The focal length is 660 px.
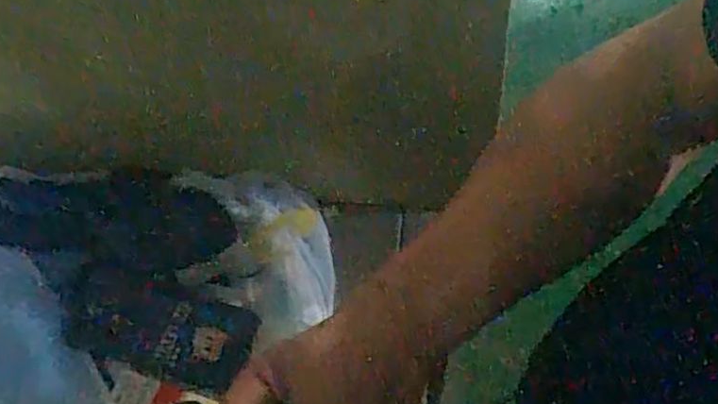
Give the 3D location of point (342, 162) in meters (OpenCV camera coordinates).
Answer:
(-0.018, -0.040, 0.668)

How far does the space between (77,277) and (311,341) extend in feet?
0.73

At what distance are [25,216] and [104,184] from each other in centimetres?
7.5

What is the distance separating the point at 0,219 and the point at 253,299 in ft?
0.79

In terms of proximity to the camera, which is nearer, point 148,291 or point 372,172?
point 148,291

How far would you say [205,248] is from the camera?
2.102ft

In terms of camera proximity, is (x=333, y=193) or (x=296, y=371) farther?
(x=333, y=193)

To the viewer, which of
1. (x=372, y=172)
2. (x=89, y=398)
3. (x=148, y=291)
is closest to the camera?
(x=89, y=398)

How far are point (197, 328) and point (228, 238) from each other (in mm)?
91

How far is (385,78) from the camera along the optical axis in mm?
605

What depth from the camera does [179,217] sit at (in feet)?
2.15

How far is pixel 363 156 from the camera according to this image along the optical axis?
2.185 feet

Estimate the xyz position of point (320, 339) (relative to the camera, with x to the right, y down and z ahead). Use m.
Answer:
(-0.037, 0.126, 0.603)

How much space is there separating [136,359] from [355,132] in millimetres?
289

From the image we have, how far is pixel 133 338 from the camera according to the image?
600 millimetres

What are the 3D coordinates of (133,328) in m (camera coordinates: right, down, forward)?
(-0.206, 0.116, 0.605)

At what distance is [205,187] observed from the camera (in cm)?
66.4

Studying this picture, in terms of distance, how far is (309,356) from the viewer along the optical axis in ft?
1.96

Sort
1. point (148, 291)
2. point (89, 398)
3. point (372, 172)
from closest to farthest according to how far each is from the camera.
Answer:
1. point (89, 398)
2. point (148, 291)
3. point (372, 172)

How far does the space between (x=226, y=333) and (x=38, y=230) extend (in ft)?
0.65

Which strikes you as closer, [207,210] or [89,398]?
[89,398]

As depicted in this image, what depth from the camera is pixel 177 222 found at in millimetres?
652

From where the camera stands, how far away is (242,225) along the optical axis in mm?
656
